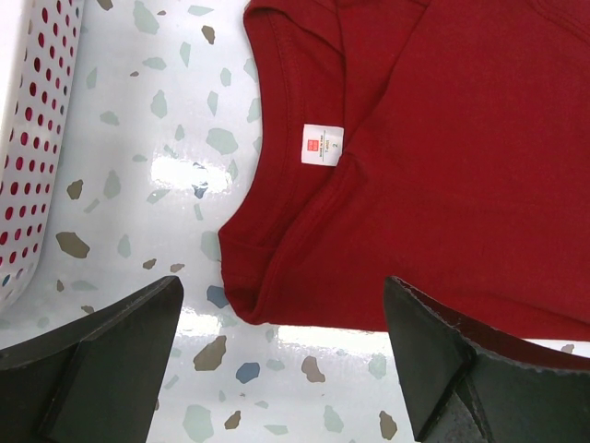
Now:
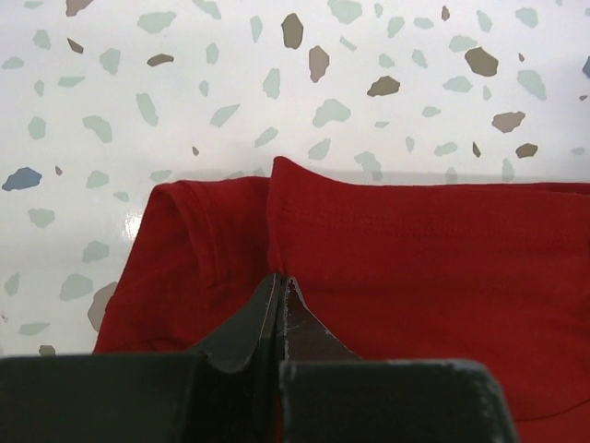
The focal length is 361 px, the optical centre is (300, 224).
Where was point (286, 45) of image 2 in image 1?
out of view
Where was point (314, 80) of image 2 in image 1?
out of view
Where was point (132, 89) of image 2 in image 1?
out of view
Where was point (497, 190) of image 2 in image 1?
out of view
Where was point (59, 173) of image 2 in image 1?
out of view
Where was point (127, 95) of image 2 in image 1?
out of view
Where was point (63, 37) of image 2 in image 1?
out of view
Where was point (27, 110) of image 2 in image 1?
out of view
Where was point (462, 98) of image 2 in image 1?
out of view
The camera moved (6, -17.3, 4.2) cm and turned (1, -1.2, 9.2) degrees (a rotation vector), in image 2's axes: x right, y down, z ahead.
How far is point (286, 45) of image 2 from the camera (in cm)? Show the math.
Match in image 1: out of view, so can't triangulate
Depth ≈ 20.1 cm
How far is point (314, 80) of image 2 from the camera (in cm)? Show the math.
Match in image 1: out of view, so can't triangulate
Depth ≈ 20.2 cm
